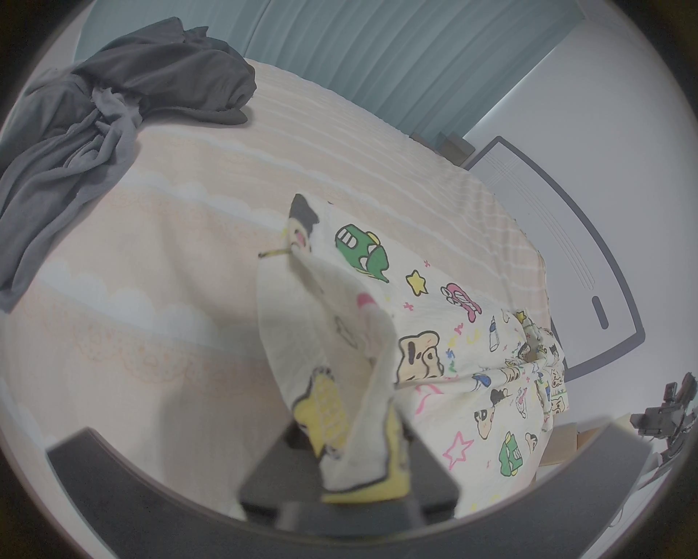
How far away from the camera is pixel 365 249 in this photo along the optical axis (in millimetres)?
136

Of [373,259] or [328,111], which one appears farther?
[328,111]

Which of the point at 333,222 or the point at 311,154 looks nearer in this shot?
the point at 333,222

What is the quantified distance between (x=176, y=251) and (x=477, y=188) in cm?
96.5

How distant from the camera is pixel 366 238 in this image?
14.1cm

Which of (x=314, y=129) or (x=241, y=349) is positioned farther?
(x=314, y=129)

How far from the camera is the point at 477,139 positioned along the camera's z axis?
1.07m

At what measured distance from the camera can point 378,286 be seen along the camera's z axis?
0.405ft

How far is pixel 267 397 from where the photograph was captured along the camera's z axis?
65mm

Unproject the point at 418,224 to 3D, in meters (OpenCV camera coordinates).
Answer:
(0.091, -0.071, 0.229)

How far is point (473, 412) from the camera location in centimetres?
9.9

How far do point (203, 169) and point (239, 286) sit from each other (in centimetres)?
10.1

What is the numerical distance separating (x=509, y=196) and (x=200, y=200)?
1.40 meters

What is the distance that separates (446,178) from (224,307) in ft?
2.69

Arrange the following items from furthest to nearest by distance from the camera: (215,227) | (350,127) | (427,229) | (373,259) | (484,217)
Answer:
(484,217) → (350,127) → (427,229) → (373,259) → (215,227)

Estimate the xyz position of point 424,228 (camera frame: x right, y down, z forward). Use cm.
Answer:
(9.9, -6.6, 23.1)

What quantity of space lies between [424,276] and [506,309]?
26.1cm

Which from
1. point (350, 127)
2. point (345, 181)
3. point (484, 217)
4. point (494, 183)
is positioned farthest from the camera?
point (494, 183)

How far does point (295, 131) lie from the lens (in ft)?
0.67

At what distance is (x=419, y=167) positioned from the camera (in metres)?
0.47

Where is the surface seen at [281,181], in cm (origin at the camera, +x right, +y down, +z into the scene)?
(-5.4, -8.0, 13.8)

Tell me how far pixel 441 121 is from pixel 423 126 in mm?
167

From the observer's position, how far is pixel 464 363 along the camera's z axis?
123 millimetres
